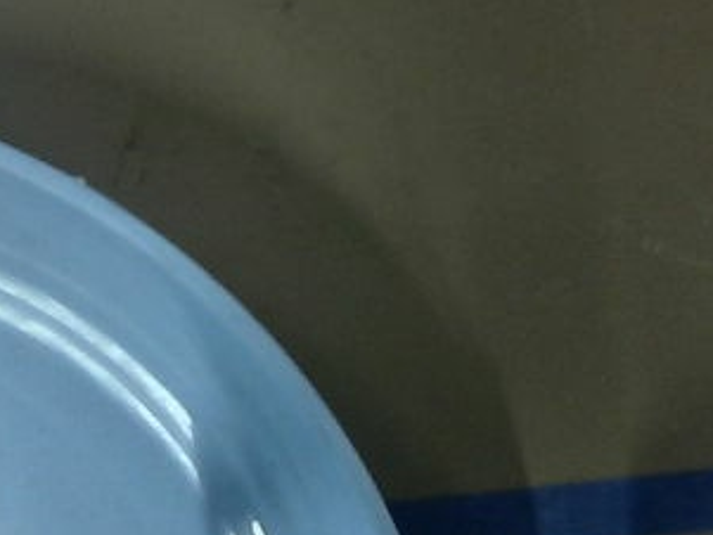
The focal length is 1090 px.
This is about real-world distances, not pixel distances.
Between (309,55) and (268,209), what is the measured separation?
24 millimetres

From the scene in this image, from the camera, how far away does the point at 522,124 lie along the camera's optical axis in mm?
163

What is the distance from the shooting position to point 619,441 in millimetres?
170

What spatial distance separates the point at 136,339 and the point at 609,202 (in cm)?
7.3

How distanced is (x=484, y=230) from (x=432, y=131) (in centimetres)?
1.7

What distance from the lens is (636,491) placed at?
0.171 meters

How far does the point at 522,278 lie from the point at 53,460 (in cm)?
7.7

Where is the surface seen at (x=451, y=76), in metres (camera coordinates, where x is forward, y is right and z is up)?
(0.163, 0.014, 0.028)

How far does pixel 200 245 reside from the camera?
0.548 ft

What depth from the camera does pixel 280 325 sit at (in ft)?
0.553

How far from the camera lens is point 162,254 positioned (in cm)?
15.0

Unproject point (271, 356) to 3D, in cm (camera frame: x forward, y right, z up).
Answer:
(15.0, -1.2, -1.2)

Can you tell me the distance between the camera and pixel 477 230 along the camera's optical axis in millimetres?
166

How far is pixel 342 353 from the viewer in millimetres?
169

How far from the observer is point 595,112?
0.163 m

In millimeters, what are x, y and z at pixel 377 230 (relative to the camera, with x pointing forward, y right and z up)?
(166, 3, 6)

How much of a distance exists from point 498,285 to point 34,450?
7.6 centimetres

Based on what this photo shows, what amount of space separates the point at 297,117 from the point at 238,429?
4.7cm
